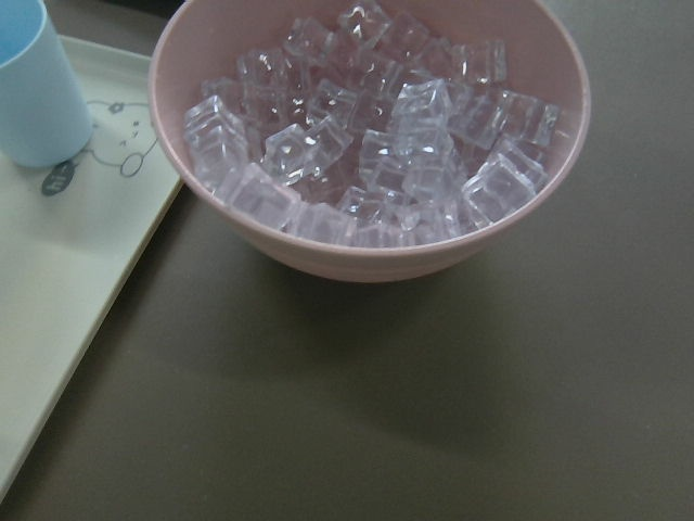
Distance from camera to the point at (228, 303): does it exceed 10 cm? yep
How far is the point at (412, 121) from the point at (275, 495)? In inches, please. 7.6 in
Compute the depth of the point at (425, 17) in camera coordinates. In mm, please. 276 mm
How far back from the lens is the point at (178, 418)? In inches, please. 9.4 in
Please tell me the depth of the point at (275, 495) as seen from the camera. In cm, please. 22.0 cm
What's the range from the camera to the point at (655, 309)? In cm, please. 27.2 cm
